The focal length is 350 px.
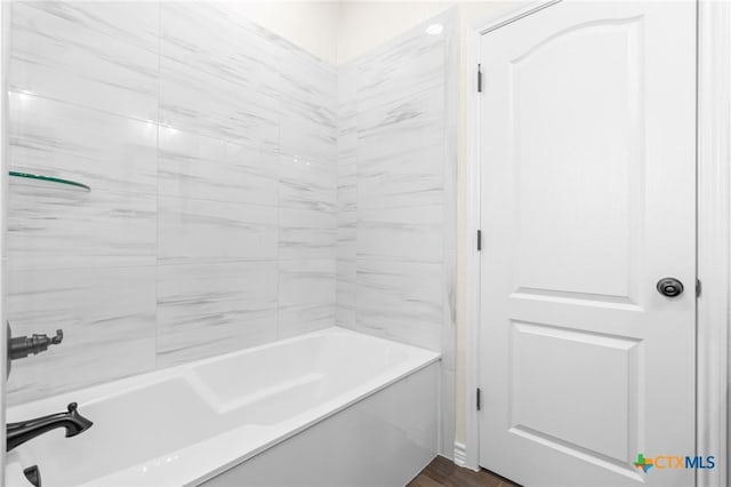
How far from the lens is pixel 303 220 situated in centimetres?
214

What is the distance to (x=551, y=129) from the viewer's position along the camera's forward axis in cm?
149

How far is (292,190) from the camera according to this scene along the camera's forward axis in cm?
208

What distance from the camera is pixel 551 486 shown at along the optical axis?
1.49 m

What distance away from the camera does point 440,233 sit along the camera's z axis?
184cm

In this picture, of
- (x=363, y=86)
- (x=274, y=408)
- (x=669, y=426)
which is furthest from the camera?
(x=363, y=86)

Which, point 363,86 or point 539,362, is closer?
point 539,362

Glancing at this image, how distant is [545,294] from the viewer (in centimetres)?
152

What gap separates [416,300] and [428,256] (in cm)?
25

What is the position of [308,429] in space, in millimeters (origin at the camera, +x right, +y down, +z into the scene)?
(-184, 603, 1150)

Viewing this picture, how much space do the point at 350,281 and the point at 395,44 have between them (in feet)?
4.71

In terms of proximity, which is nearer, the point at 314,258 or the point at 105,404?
the point at 105,404

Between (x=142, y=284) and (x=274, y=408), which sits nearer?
(x=142, y=284)

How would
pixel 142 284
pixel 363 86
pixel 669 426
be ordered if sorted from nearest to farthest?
pixel 669 426 < pixel 142 284 < pixel 363 86

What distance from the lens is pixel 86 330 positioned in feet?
4.40

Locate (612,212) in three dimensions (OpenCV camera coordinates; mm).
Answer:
(944, -120, 1353)

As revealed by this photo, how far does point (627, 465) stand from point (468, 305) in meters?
0.82

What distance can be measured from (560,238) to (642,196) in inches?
12.2

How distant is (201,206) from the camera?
167 centimetres

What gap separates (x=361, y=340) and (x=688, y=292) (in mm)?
1482

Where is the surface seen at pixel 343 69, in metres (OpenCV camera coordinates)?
(-0.15, -1.14, 2.32)

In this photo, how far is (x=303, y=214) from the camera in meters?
2.14

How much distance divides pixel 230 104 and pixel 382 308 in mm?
1360
